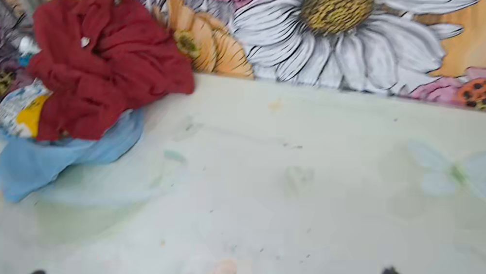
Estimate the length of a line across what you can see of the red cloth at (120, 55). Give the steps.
Physical size: about 24.4 cm
Edges: (40, 80), (173, 39)
Size in pixels = sqrt((173 - 40)^2 + (80 - 39)^2) = 139 px
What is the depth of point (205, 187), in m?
0.452
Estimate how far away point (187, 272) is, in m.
0.375
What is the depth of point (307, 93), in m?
0.548
